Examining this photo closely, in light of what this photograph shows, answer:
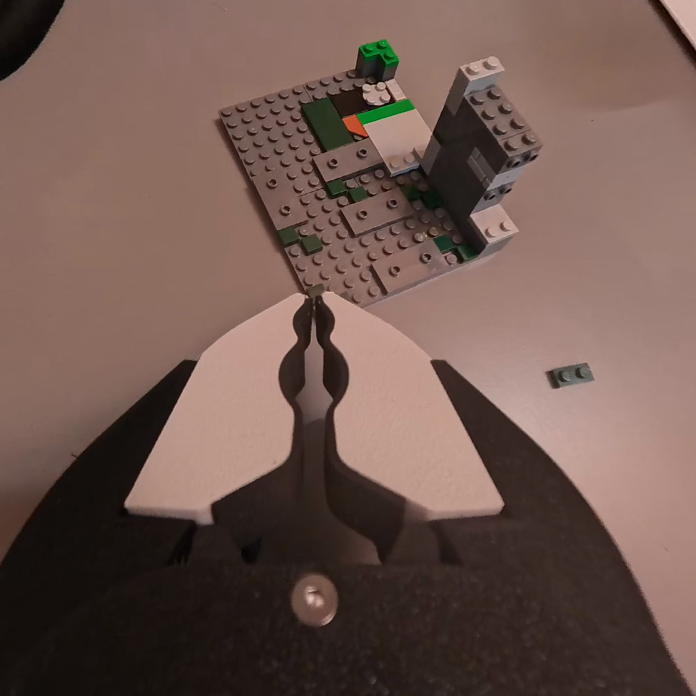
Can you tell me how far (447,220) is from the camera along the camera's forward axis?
19.1 centimetres

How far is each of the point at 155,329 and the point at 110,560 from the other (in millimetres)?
123

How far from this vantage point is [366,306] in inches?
6.97

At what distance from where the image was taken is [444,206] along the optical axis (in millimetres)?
192

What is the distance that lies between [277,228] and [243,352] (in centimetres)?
9.8

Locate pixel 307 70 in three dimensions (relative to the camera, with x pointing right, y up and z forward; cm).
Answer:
(-2.4, 16.1, 21.5)

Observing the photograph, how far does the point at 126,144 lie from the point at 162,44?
0.076 m

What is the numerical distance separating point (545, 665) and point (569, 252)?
0.190 m

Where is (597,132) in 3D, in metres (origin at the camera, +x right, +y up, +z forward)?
(0.136, 0.121, 0.223)

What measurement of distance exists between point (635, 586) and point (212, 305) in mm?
156

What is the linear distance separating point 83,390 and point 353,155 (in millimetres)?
163

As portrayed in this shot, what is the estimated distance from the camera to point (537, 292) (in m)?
0.189

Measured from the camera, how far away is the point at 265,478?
0.226ft

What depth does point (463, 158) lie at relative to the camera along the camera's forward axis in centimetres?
16.7

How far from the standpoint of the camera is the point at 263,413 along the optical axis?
8.1 centimetres

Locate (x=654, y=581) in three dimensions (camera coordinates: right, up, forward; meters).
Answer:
(0.109, -0.083, 0.159)

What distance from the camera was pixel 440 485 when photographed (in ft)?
0.233

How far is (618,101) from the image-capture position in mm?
233
